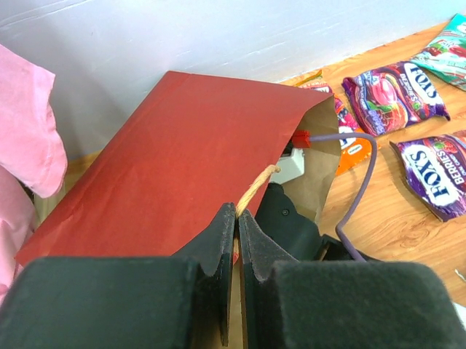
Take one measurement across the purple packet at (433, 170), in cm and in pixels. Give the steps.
Real size ≈ 12.6 cm
Opposite edges: (428, 137), (442, 220)
Size in pixels = √((442 - 428)² + (220 - 137)²) = 84 px
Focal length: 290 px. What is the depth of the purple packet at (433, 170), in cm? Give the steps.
Distance from the camera = focal length · real size / size in pixels = 290 · 12.6 / 84 = 43.5 cm
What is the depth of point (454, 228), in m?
0.389
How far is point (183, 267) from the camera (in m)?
0.036
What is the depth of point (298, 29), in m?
0.453
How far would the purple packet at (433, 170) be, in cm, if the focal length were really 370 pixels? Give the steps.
Distance from the camera = focal length · real size / size in pixels = 370 · 12.6 / 84 = 55.5 cm
